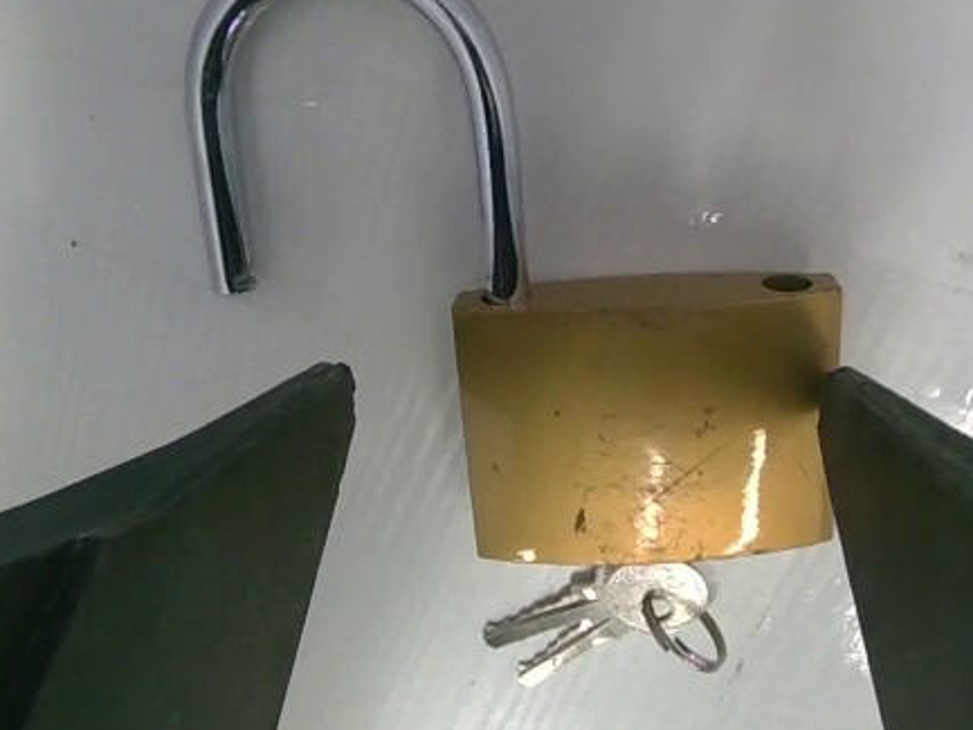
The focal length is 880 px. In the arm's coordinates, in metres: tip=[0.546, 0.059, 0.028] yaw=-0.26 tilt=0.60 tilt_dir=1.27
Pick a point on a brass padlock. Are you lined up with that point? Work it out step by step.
Brass padlock: at (639, 409)
Going straight down, the gripper lands at: (580, 378)
Gap right in the picture ≈ 0.010 m
Gap up in the picture ≈ -0.006 m
Picture right, in the arm's axes = (cos(yaw), sin(yaw)) = (cos(-0.26), sin(-0.26)) = (0.966, -0.257)
Picture up, in the arm's axes = (-sin(yaw), cos(yaw)) = (0.257, 0.966)
Move = gap right × picture right + gap up × picture up = 0.010 × (0.966, -0.257) + (-0.006) × (0.257, 0.966) = (0.008, -0.008) m
Goal = tip + move = (0.546, 0.059) + (0.008, -0.008) = (0.554, 0.051) m
Length of the move = √(0.008² + (-0.008)²) = 0.011 m
Lined up (within 0.02 m)? 0.011 < 0.02, so yes
